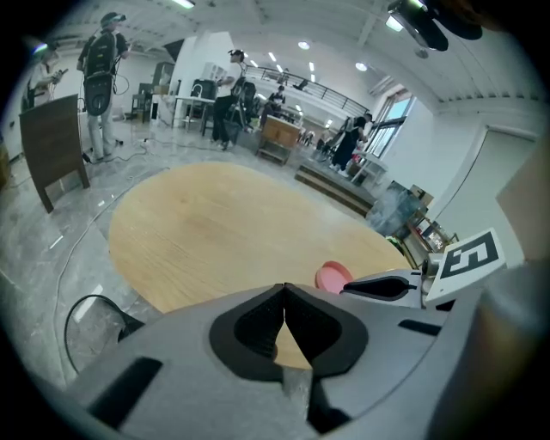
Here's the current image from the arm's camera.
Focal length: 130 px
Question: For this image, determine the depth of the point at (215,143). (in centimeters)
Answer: Around 208.5 cm.

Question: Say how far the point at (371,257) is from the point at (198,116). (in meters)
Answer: Around 3.983 m.

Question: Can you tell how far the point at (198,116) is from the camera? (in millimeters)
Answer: Around 2340 mm.

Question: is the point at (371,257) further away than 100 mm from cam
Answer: Yes.

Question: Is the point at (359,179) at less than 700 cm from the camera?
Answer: Yes.

